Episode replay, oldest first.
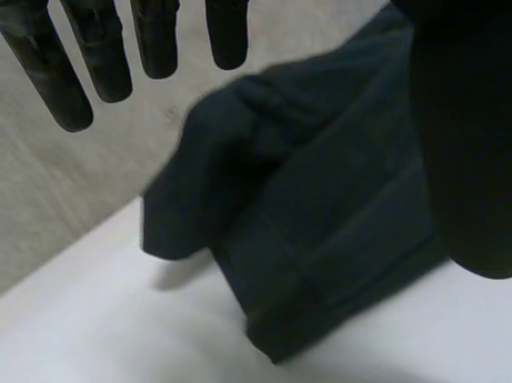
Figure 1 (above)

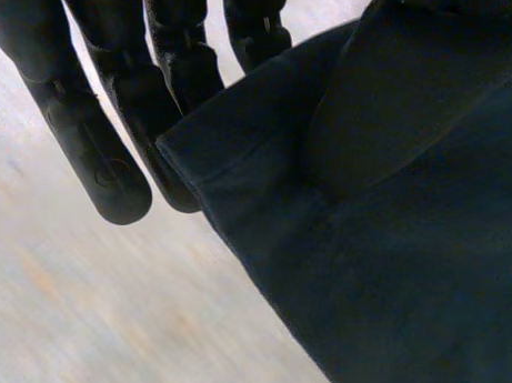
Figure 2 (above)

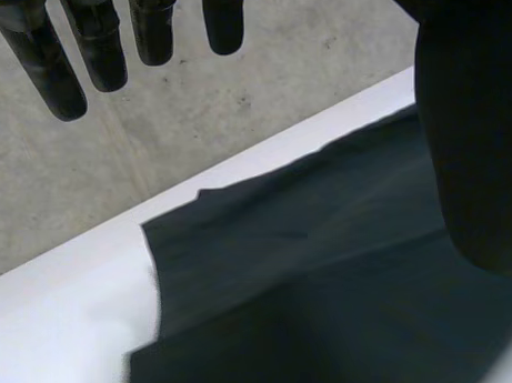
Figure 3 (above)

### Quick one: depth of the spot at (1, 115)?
From the lens, the spot at (1, 115) is about 553 millimetres away.

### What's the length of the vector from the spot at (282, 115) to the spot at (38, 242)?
A string stretched from the spot at (282, 115) to the spot at (38, 242) would measure 442 millimetres.

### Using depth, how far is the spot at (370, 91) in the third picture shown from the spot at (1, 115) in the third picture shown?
Measured in 3D, the distance from the spot at (370, 91) in the third picture shown to the spot at (1, 115) in the third picture shown is 618 millimetres.

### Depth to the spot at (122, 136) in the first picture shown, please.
Looking through the camera, the spot at (122, 136) in the first picture shown is about 617 millimetres away.

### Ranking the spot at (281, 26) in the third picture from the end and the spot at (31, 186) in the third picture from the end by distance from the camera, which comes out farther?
When the spot at (281, 26) in the third picture from the end and the spot at (31, 186) in the third picture from the end are compared by camera distance, the farther is the spot at (281, 26) in the third picture from the end.

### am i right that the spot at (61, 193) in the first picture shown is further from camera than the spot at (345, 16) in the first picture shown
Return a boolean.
false

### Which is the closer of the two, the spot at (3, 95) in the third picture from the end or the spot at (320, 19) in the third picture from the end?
From the camera's viewpoint, the closer of the spot at (3, 95) in the third picture from the end and the spot at (320, 19) in the third picture from the end is the spot at (3, 95) in the third picture from the end.

